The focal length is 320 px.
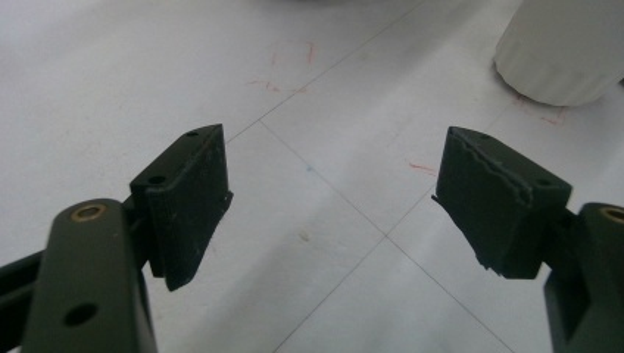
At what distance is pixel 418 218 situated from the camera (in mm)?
150

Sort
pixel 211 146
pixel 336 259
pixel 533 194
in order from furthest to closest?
1. pixel 336 259
2. pixel 211 146
3. pixel 533 194

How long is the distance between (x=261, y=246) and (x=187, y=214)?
6.9 cm

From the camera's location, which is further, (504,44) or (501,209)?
(504,44)

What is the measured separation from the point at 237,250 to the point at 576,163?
0.17 metres

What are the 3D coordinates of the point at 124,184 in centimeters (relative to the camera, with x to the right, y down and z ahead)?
(-9.4, 0.4, 15.9)

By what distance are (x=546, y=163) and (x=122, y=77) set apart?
0.24m

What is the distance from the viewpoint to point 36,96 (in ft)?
0.61

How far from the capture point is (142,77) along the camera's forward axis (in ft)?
0.64

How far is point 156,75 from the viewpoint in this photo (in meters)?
0.20

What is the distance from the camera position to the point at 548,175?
75mm

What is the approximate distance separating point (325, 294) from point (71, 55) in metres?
0.22

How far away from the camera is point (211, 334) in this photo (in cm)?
12.7

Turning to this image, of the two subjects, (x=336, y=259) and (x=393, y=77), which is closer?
(x=336, y=259)

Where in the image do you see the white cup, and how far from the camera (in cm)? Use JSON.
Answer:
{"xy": [564, 47], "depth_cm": 14.8}

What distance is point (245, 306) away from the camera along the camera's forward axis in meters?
0.13

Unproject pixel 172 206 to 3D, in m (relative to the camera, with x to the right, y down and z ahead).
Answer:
(-0.032, 0.007, 0.073)

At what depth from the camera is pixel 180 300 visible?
0.13 m
